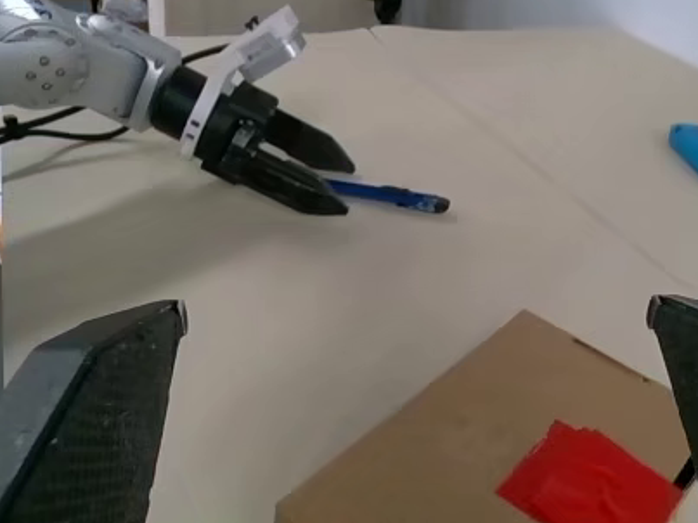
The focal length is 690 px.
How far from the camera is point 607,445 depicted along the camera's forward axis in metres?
0.23

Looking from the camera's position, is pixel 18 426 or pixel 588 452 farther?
pixel 588 452

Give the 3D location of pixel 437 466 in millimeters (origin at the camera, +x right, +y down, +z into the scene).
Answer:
(29, 67, 220)

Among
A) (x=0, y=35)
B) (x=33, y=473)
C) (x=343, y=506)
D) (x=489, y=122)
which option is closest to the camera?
(x=33, y=473)

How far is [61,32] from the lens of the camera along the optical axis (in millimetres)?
406

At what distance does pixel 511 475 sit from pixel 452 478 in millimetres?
20

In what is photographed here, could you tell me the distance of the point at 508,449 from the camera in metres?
0.23

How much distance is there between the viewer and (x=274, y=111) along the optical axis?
1.525ft

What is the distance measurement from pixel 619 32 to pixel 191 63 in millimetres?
623

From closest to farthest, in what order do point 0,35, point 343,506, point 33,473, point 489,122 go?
point 33,473 → point 343,506 → point 0,35 → point 489,122

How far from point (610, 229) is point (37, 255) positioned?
382mm

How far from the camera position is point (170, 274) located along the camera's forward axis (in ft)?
1.31

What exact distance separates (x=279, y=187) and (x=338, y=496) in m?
0.28

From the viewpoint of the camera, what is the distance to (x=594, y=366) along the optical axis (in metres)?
0.27

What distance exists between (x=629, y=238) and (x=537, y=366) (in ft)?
0.85

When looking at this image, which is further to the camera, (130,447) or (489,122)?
(489,122)

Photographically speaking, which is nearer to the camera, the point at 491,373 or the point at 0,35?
the point at 491,373

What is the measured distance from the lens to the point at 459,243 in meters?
0.45

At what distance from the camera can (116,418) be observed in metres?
0.08

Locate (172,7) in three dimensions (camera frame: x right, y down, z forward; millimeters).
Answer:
(-255, -367, 998)

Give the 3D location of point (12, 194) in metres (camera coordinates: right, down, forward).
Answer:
(-0.218, -0.043, 0.453)

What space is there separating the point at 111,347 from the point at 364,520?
147mm

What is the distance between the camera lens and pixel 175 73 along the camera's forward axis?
0.45m
